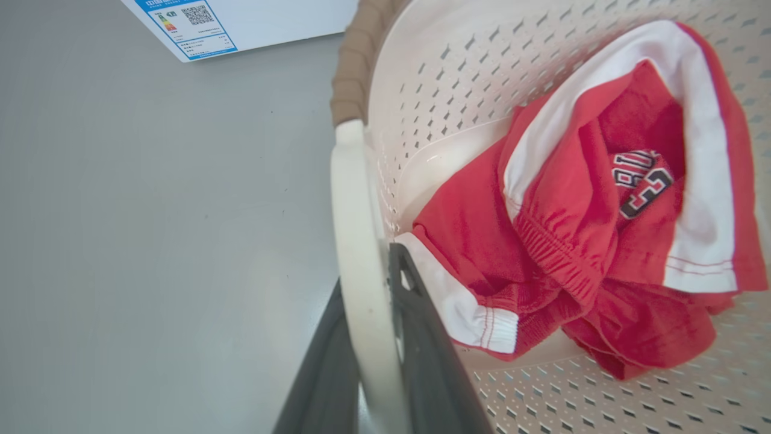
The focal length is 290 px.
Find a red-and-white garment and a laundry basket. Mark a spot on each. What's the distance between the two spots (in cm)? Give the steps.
Red-and-white garment: at (585, 235), depth ≈ 14.6 cm
Laundry basket: at (448, 61), depth ≈ 13.0 cm
Difference in the image plane ≈ 10.8 cm
Depth difference = 14.6 − 13.0 = 1.6 cm
Straight-line distance = √(difference in the image plane² + depth difference²) = √(10.8² + 1.6²) = 10.9 cm
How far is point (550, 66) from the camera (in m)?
0.163
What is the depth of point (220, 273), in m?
0.222
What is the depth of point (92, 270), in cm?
21.8
